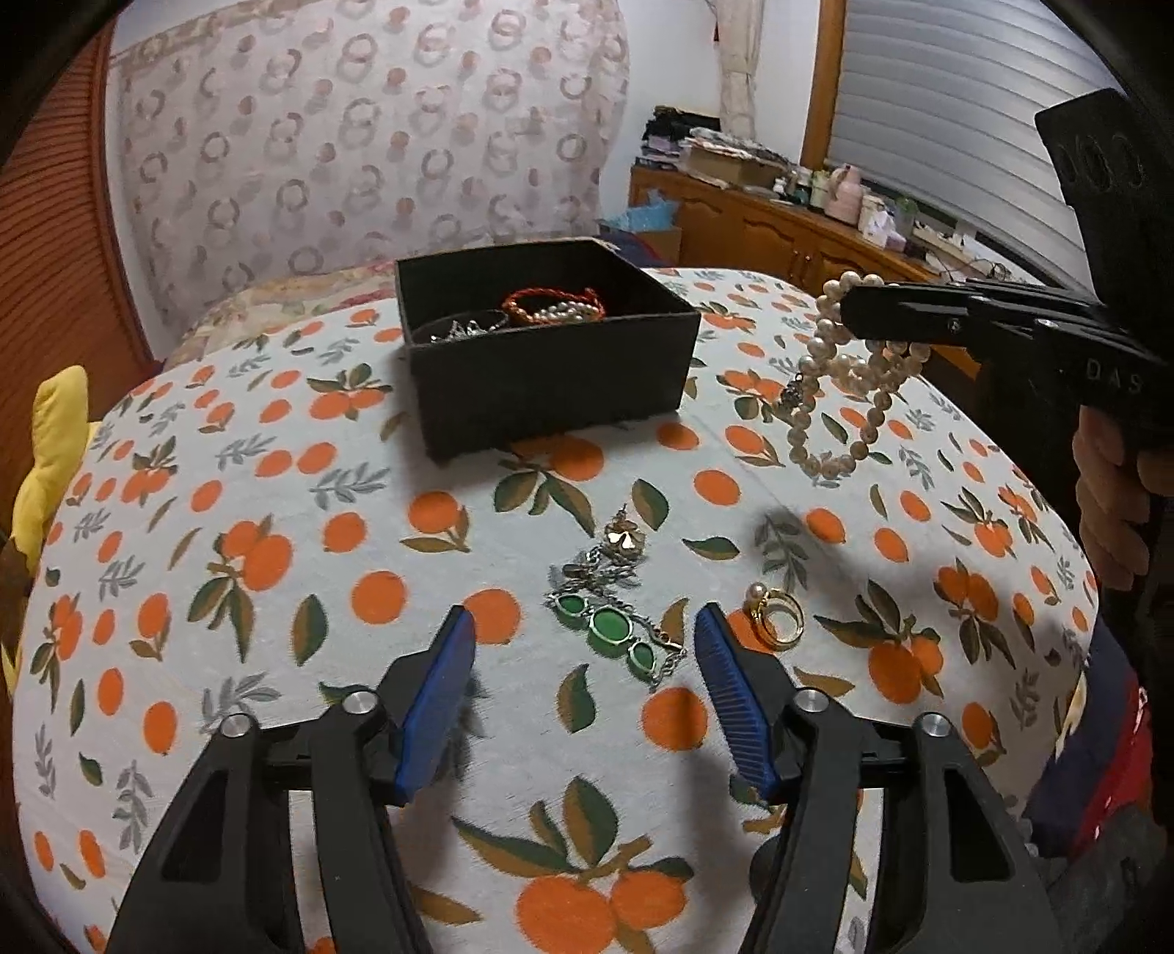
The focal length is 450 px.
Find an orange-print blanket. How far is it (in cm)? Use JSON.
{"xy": [258, 534], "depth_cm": 15.4}
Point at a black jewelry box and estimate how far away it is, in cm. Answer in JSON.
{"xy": [507, 385], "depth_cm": 17.7}
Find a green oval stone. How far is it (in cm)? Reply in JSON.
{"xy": [609, 624], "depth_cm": 14.6}
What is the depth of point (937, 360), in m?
1.095
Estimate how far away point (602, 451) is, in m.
0.204
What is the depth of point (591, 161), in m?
1.719
